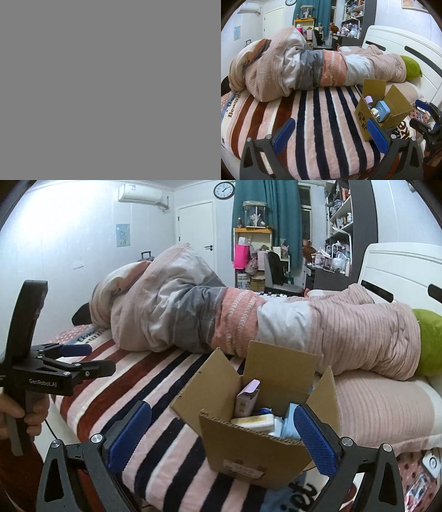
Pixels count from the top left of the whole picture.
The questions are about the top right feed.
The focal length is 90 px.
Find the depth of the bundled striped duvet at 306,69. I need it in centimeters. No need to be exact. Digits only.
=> 36
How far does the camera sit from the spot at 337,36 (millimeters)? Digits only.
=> 1481
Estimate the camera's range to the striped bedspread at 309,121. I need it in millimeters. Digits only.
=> 331
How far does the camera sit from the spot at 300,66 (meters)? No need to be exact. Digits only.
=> 0.33
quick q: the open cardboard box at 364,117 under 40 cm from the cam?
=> Yes
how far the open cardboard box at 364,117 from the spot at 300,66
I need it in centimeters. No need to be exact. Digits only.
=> 33
